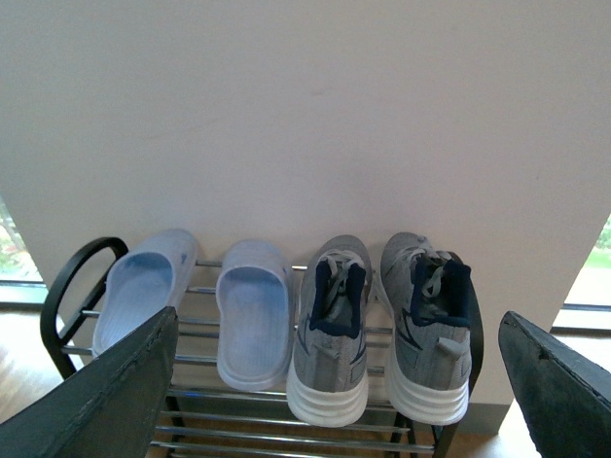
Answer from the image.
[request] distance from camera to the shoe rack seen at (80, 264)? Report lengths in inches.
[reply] The depth is 19.9 in.
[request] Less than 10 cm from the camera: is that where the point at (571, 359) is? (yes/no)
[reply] Yes.
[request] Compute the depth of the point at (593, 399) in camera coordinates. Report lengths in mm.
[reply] That's 68 mm.
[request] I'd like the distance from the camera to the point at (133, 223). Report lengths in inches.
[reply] About 22.9 in.
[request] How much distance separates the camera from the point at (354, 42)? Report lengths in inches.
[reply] The depth is 17.4 in.
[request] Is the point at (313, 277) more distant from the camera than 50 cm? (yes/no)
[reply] No.
